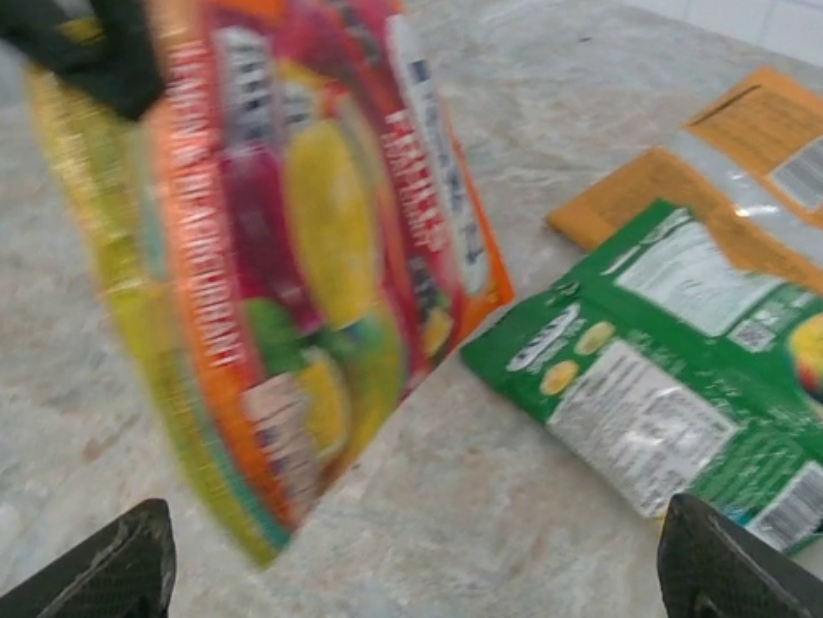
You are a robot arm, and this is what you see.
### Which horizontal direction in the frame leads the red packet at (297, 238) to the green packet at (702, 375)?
right

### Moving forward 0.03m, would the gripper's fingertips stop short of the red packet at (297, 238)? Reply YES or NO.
YES.

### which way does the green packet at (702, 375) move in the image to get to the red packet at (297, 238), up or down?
up

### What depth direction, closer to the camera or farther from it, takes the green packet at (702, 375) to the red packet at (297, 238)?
closer

